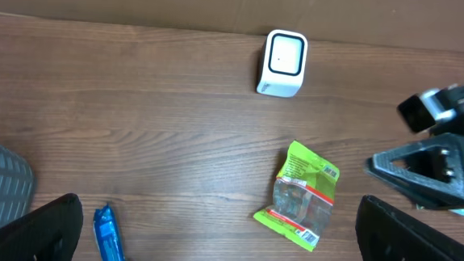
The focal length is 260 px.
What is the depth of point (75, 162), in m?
0.497
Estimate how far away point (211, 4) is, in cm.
56.2
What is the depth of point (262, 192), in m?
0.529
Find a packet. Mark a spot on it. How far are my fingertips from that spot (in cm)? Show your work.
Where the fingertips would meet: at (215, 209), depth ≈ 9.5 cm
Packet: at (297, 216), depth ≈ 51.5 cm
Ahead = object depth − fingertip depth = 51.5 − 9.5 = 42.0 cm
Right of the fingertips ≈ 15.8 cm
Down from the fingertips ≈ 16.5 cm
Distance = √(ahead² + right² + down²) = √(42.0² + 15.8² + 16.5²) = 47.8 cm
